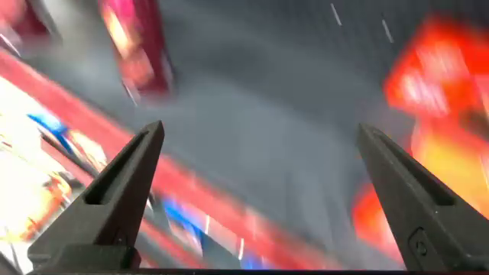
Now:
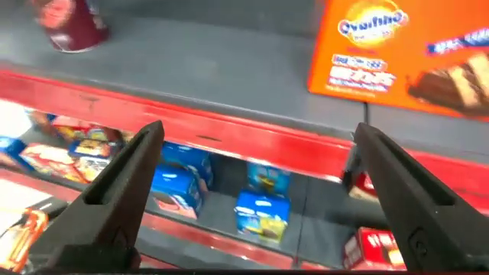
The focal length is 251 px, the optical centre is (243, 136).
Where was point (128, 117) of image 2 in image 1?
[175, 186]
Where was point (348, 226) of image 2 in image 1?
out of view
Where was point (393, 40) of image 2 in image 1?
hidden
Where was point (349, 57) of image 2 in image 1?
hidden
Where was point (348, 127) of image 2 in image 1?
out of view
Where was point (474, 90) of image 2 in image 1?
out of view
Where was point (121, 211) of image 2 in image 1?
on the gripper
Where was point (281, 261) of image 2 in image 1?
out of view
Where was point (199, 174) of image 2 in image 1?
hidden
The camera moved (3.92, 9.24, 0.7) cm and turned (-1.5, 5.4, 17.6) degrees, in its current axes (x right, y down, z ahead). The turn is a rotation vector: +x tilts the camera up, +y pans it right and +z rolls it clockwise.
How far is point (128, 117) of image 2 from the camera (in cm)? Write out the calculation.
In image 1: (175, 186)
Lens distortion: small
Without the rotation = (175, 186) rotated by (1.5, -5.4, -17.6) degrees = (168, 203)
Parallax in y = 203 - 117 = 86 px
Pixels from centre = 203 - 136 = 67 px
Depth = (focal length * move down - pixels from centre * move ahead) / parallax = (251 * 9.24 - 67 * 0.7) / 86 = (2319.24 - 46.9) / 86 = 2272.34 / 86 = 26.4 cm
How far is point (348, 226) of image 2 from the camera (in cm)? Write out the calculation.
In image 1: out of view, so can't triangulate
Depth by eye ≈ 56.9 cm
